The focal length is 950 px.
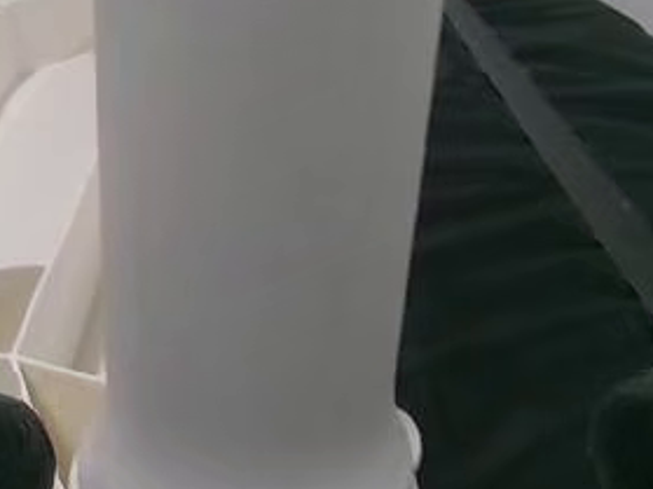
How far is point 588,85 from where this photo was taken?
0.431 meters

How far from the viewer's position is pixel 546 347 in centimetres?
24.0

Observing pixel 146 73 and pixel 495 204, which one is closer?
pixel 146 73

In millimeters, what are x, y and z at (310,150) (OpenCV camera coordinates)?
(-2, -8, 86)

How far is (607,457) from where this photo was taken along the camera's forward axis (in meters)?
0.100

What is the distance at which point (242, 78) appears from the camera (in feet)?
0.275

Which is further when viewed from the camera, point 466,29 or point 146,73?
point 466,29

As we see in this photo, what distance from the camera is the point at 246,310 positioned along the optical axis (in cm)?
9.2

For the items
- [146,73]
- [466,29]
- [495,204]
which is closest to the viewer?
[146,73]

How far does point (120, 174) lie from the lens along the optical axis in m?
0.093

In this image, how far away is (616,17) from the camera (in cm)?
55.4

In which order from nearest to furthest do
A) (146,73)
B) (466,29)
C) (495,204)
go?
(146,73), (495,204), (466,29)

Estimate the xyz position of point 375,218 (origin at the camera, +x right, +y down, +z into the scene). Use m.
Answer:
(0.005, -0.002, 0.093)

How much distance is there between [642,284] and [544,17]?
0.308 meters

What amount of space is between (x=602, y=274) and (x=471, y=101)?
151 millimetres

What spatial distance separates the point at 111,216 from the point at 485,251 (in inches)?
7.88

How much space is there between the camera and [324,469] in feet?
0.336

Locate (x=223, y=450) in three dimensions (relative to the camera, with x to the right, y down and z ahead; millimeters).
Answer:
(-11, 22, 99)

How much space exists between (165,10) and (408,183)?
0.097 ft

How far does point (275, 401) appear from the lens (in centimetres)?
9.6

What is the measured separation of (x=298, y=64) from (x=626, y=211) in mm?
252

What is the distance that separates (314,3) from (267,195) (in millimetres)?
17
